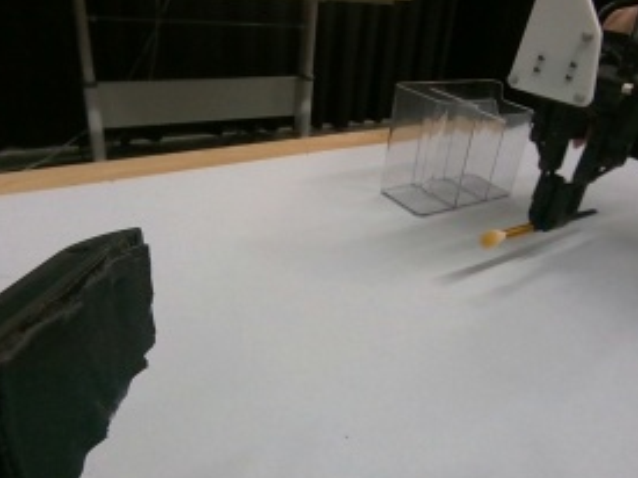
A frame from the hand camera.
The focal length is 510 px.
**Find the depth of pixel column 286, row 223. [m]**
0.403m

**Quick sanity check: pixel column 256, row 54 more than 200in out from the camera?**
no

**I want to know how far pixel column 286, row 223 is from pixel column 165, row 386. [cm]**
18.2cm

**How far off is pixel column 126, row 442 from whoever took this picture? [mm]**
220mm

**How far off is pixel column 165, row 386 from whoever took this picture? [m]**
0.249m

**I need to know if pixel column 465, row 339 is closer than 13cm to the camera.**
no

